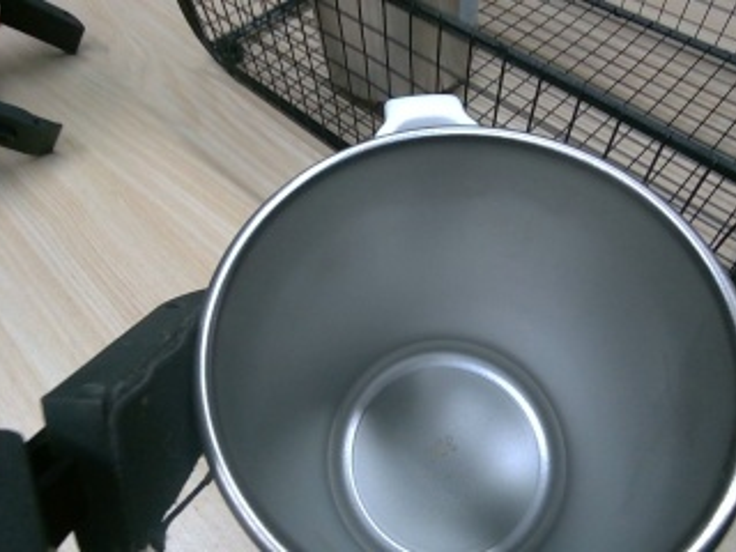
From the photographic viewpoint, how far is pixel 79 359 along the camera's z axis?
0.728 feet

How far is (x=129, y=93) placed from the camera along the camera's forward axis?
1.041ft

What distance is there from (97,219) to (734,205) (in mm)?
316

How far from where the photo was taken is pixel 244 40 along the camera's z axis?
1.091 ft

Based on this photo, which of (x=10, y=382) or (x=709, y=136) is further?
(x=709, y=136)

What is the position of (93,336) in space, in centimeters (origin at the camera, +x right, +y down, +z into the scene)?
(-11.8, 2.6, 22.7)

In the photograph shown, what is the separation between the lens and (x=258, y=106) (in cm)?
29.9

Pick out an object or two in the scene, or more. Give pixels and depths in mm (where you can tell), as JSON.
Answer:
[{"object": "basket", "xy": [638, 104]}, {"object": "mug", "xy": [468, 369], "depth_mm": 115}]

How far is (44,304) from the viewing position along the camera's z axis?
0.239 meters

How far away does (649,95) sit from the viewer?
0.269 m

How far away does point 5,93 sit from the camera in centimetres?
32.9

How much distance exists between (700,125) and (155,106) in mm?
310

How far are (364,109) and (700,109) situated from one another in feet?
0.615

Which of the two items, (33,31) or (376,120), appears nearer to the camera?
(376,120)

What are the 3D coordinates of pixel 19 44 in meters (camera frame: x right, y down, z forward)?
(-0.232, -0.155, 0.356)

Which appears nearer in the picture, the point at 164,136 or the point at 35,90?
the point at 164,136

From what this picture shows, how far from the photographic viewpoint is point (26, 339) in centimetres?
23.0

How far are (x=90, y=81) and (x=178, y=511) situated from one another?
10.74 inches
